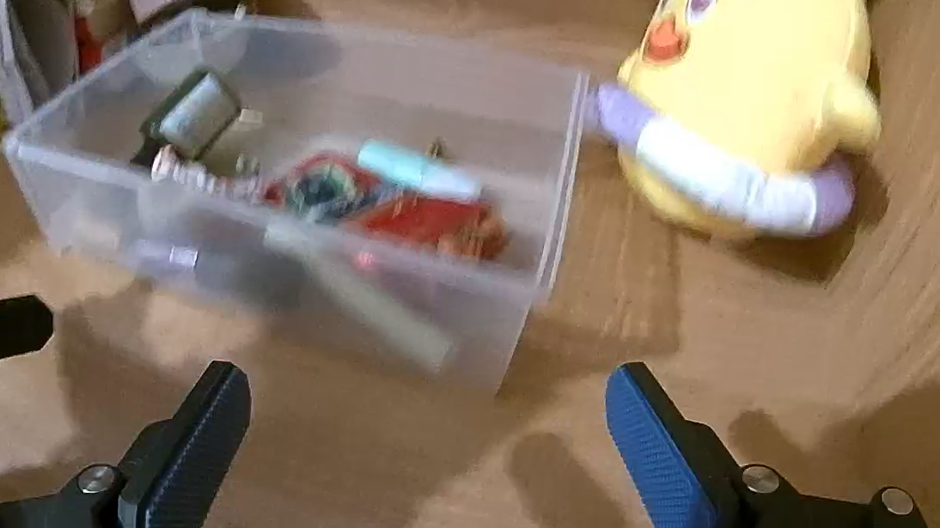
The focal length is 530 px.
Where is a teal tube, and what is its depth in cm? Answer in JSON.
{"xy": [412, 166], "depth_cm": 28.7}
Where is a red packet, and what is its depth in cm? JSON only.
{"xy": [424, 213], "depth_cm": 24.6}
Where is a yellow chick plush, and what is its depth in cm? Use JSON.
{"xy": [761, 59], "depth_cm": 19.0}
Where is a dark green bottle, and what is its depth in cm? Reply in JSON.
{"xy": [194, 111], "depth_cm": 27.3}
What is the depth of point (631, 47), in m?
0.347
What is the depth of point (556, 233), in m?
0.168
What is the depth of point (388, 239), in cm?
23.3
